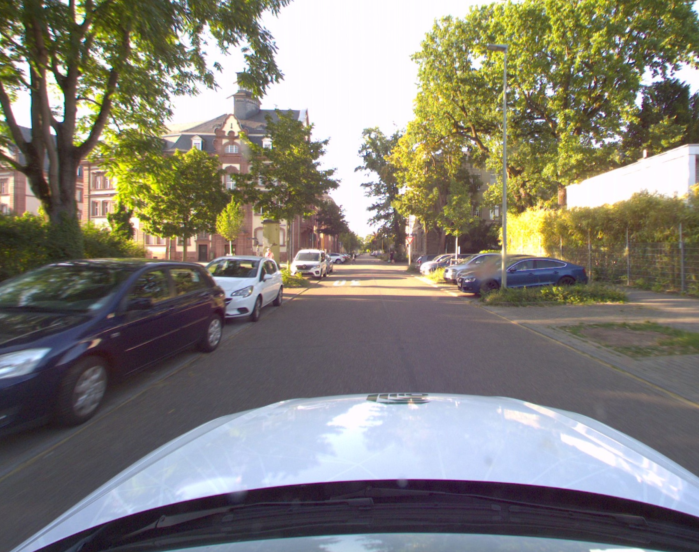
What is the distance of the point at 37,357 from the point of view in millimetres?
3542

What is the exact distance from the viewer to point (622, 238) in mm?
13932

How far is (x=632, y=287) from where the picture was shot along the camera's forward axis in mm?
13125

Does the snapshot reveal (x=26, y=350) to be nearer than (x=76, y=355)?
Yes

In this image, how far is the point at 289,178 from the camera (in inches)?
686

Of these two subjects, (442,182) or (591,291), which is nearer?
(591,291)

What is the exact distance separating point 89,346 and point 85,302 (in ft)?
6.31

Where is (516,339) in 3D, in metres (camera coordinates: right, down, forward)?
(3.05, 1.15, 6.64)

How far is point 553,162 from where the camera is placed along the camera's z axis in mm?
24197

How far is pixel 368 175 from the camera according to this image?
210 feet

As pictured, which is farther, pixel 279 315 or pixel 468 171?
pixel 468 171

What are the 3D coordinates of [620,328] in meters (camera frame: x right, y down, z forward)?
(5.51, 1.06, 7.16)

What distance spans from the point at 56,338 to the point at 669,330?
9.13 m

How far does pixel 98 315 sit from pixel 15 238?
14630 mm

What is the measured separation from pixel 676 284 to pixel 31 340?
1588cm

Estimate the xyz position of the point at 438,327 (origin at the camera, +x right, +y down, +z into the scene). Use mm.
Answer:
(1898, 1060, 7863)

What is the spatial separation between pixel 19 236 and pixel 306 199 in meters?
10.6

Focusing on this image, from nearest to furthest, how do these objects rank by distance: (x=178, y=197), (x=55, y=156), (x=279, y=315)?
(x=279, y=315)
(x=55, y=156)
(x=178, y=197)

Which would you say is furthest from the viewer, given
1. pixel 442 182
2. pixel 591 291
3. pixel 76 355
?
pixel 442 182

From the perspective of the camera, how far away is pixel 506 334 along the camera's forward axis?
23.1 feet

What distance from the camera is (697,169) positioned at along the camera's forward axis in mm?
15405

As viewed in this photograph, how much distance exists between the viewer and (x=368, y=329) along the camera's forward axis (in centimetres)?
779

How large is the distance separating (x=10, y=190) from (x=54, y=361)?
84.2m
